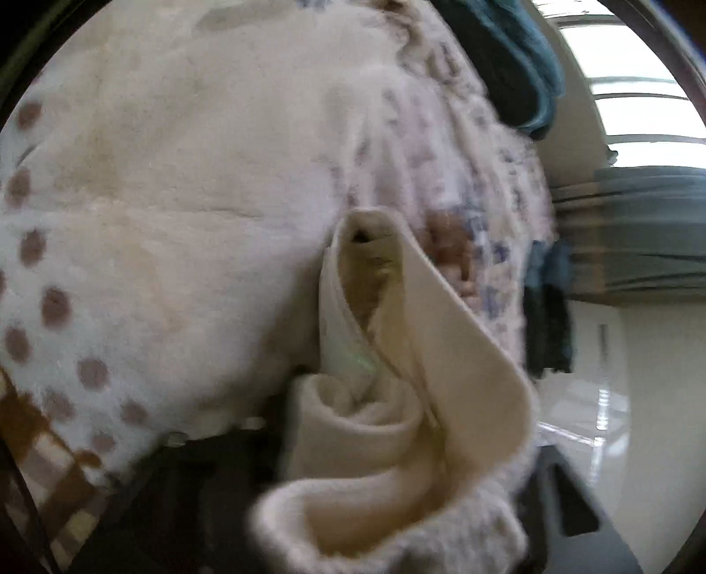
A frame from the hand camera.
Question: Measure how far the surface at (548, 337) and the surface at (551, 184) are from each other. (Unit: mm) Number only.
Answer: 1230

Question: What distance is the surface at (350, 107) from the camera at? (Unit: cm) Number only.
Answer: 15.9

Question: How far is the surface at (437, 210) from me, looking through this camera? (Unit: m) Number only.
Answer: 0.244

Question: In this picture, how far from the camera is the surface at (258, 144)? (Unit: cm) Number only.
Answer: 11.1

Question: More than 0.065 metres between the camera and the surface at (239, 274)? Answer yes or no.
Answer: yes

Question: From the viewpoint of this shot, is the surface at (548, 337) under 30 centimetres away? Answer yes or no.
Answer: no

